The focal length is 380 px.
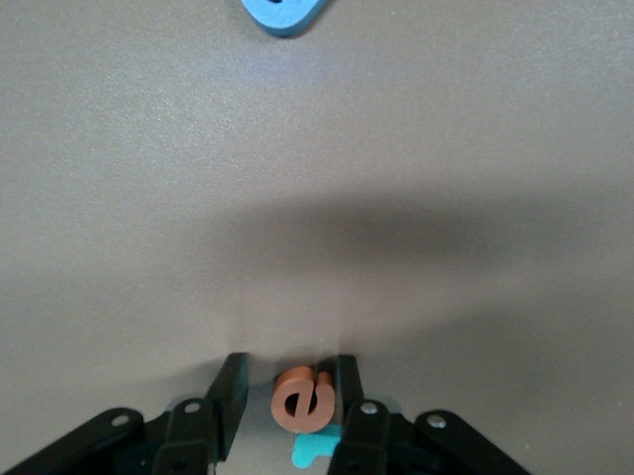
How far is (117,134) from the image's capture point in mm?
141

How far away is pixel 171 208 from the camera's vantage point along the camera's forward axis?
0.478 ft

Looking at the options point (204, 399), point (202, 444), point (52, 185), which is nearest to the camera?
point (202, 444)

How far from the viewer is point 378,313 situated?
0.503 ft

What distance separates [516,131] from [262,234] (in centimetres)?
10.3

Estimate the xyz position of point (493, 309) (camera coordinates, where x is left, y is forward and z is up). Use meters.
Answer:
(-0.070, 0.153, -0.028)

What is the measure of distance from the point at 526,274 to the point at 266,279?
0.336 feet

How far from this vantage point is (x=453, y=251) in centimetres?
14.9

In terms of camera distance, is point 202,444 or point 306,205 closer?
point 202,444

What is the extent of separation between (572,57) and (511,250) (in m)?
0.07

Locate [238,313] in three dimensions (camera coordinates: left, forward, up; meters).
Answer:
(0.032, 0.153, -0.030)

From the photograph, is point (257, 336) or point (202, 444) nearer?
point (202, 444)

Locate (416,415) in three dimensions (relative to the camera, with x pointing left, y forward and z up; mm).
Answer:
(-41, 161, -75)

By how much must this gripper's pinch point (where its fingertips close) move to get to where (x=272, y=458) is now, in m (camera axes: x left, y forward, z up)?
(0.009, 0.000, -0.035)

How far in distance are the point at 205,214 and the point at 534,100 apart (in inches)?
5.09

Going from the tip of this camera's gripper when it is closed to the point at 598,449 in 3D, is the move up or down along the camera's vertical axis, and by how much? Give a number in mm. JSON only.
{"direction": "down", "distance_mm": 31}

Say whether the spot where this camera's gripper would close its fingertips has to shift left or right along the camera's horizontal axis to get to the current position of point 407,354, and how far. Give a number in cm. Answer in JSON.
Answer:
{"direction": "right", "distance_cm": 4.7}

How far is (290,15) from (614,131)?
0.12m

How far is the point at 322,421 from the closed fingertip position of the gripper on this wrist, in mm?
22

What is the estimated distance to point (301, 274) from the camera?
0.494ft

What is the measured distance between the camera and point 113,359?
0.16m

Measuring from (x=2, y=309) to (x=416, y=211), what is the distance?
169mm

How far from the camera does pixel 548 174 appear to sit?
14.4cm

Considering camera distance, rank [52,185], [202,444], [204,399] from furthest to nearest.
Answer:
1. [52,185]
2. [204,399]
3. [202,444]

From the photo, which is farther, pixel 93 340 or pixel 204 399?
pixel 93 340

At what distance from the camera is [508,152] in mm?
143

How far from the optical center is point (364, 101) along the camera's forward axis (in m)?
0.14
